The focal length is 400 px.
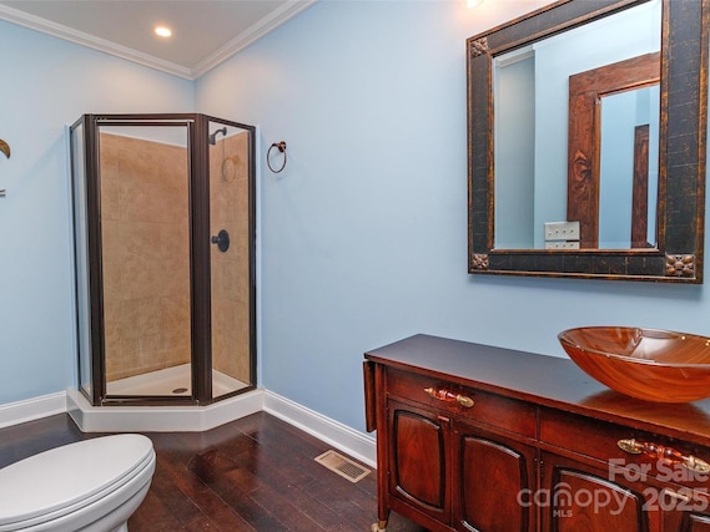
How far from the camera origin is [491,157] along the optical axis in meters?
1.63

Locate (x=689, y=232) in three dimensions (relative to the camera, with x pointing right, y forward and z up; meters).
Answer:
(1.00, 1.24, 0.10)

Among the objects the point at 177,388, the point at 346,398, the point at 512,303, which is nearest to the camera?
the point at 512,303

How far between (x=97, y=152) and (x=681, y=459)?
3.15 metres

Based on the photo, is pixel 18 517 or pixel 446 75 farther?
pixel 446 75

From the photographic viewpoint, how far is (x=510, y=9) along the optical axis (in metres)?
1.57

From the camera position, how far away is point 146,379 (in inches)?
111

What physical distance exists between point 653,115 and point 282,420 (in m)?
2.45

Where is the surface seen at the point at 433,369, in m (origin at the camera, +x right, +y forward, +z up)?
(0.27, 1.37, -0.36)

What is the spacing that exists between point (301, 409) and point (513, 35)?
2.25m

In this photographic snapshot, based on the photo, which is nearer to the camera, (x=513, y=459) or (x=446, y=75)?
(x=513, y=459)

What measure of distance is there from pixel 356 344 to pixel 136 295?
5.88ft

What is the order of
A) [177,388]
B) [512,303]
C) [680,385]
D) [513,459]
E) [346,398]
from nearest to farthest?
[680,385], [513,459], [512,303], [346,398], [177,388]

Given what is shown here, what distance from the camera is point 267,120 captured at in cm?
269

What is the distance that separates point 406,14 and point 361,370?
1809 millimetres

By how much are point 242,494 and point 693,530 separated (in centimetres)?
166

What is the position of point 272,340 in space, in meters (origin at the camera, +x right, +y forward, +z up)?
(-0.58, 2.76, -0.53)

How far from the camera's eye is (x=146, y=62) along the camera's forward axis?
3.04m

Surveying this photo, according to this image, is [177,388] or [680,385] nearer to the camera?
[680,385]

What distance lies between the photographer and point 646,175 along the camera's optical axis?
4.31 ft

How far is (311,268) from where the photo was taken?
8.06ft

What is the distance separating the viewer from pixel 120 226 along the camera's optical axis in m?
2.76

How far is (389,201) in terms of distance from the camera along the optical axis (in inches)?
79.1
